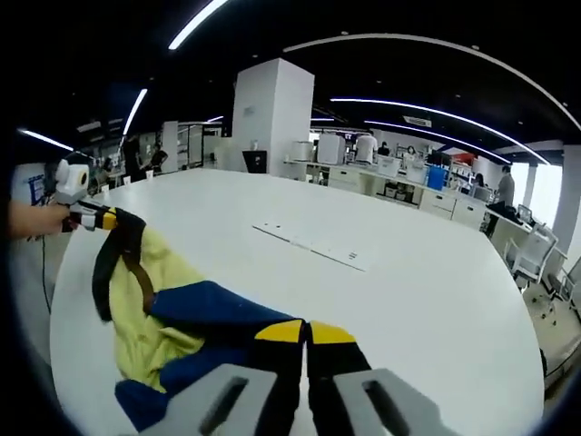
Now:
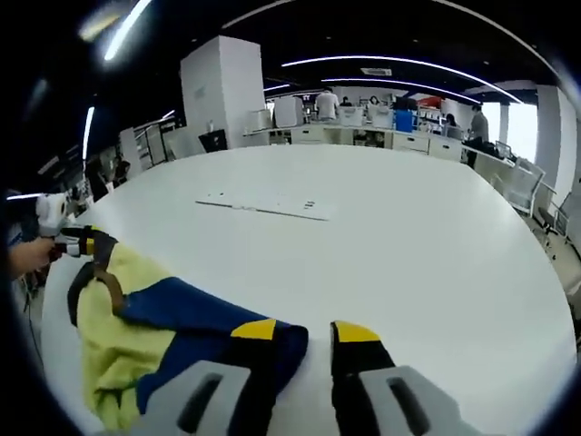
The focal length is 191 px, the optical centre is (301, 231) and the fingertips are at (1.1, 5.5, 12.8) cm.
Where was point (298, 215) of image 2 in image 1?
[342, 262]
